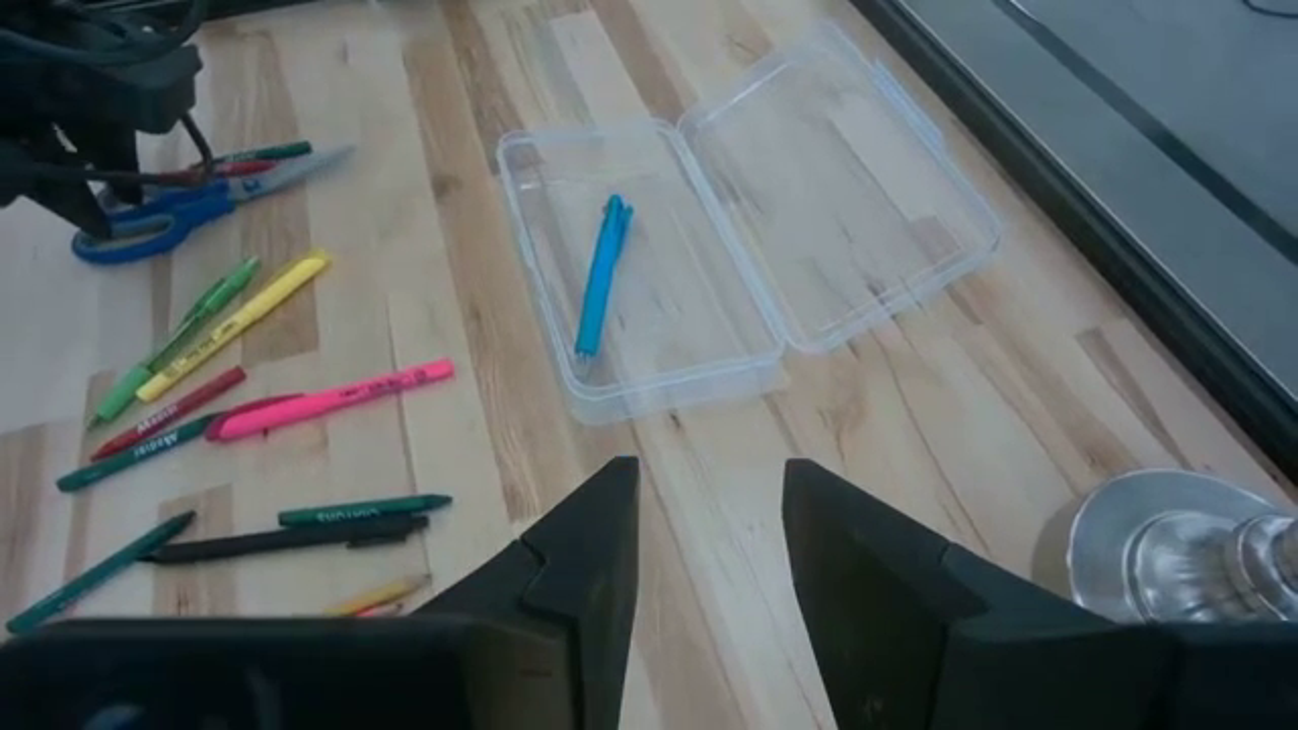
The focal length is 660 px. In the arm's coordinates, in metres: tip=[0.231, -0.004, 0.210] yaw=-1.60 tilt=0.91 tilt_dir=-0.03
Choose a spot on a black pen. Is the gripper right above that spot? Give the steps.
Black pen: at (380, 530)
Going straight down, the gripper lands at: (672, 674)
Error right in the image: about -0.149 m
Error up in the image: about 0.066 m
Image right, in the arm's axes = (cos(yaw), sin(yaw)) = (cos(-1.60), sin(-1.60)) = (-0.029, -1.000)
Image up, in the arm's axes = (-sin(yaw), cos(yaw)) = (1.000, -0.029)
Move = error right * image right + error up * image up = -0.149 * (-0.029, -1.000) + 0.066 * (1.000, -0.029) = (0.070, 0.147) m
Goal = tip + move = (0.231, -0.004) + (0.070, 0.147) = (0.301, 0.143) m
Distance to move = sqrt(0.070^2 + 0.147^2) = 0.163 m
Lined up (within 0.02 m)? 0.163 >= 0.02, so no
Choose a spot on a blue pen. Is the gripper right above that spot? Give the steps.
Blue pen: at (619, 211)
Going straight down, the gripper lands at: (672, 674)
Error right in the image: about -0.032 m
Error up in the image: about 0.283 m
Image right, in the arm's axes = (cos(yaw), sin(yaw)) = (cos(-1.60), sin(-1.60)) = (-0.029, -1.000)
Image up, in the arm's axes = (-sin(yaw), cos(yaw)) = (1.000, -0.029)
Move = error right * image right + error up * image up = -0.032 * (-0.029, -1.000) + 0.283 * (1.000, -0.029) = (0.284, 0.024) m
Goal = tip + move = (0.231, -0.004) + (0.284, 0.024) = (0.515, 0.020) m
Distance to move = sqrt(0.284^2 + 0.024^2) = 0.285 m
Lined up (within 0.02 m)? 0.285 >= 0.02, so no
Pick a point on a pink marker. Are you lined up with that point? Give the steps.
Pink marker: at (276, 412)
Going straight down, the gripper lands at: (672, 674)
Error right in the image: about -0.222 m
Error up in the image: about 0.133 m
Image right, in the arm's axes = (cos(yaw), sin(yaw)) = (cos(-1.60), sin(-1.60)) = (-0.029, -1.000)
Image up, in the arm's axes = (-sin(yaw), cos(yaw)) = (1.000, -0.029)
Move = error right * image right + error up * image up = -0.222 * (-0.029, -1.000) + 0.133 * (1.000, -0.029) = (0.139, 0.218) m
Goal = tip + move = (0.231, -0.004) + (0.139, 0.218) = (0.370, 0.214) m
Distance to move = sqrt(0.139^2 + 0.218^2) = 0.259 m
Lined up (within 0.02 m)? 0.259 >= 0.02, so no
